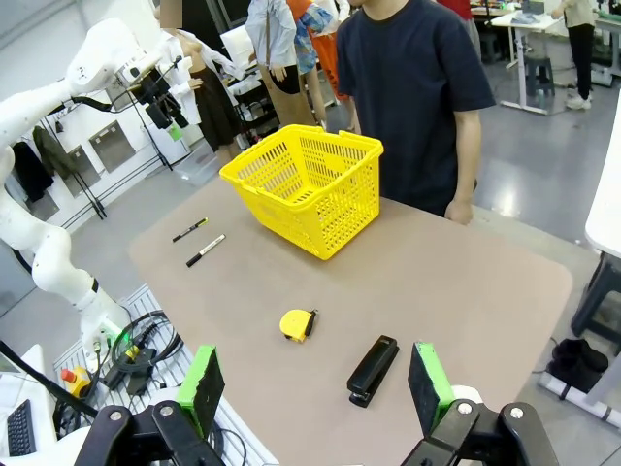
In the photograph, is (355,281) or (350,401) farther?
(355,281)

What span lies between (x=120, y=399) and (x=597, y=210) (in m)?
1.334

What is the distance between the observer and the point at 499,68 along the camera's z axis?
3734mm

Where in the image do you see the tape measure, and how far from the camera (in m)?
[296,325], 0.644 m

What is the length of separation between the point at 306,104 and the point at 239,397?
2.109m

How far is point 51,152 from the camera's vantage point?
3334 mm

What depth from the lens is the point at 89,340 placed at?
3.035 feet

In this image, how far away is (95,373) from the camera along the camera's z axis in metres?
0.859

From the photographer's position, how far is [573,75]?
3039 mm

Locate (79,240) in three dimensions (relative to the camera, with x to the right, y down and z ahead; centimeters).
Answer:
(-280.8, -0.2, 362.3)

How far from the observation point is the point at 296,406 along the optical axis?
0.546 m

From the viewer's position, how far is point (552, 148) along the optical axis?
230.0cm

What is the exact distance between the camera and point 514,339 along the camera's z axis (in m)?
0.505

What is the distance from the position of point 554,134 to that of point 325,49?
213.1cm

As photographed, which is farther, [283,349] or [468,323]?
[283,349]

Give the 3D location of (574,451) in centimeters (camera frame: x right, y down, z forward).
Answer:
(103.6, 82.9, 90.5)

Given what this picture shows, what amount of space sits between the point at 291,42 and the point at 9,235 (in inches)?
75.35

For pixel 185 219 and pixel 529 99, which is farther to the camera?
pixel 529 99
